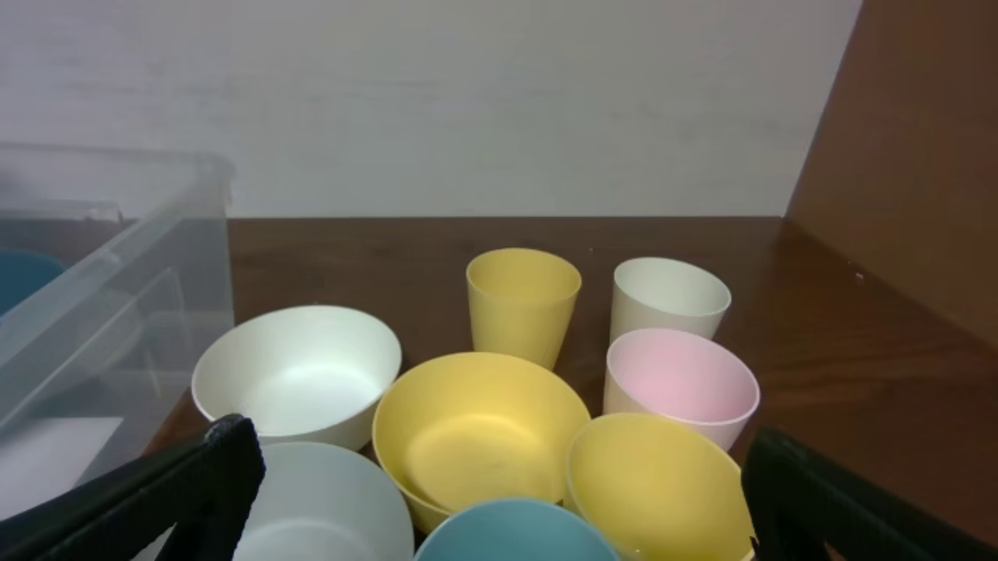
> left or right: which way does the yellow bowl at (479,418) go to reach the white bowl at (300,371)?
Left.
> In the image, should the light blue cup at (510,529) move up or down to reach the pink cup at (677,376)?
Up.
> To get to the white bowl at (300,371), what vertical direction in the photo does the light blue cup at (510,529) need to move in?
Up.
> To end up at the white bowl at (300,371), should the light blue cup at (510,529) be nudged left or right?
Left.
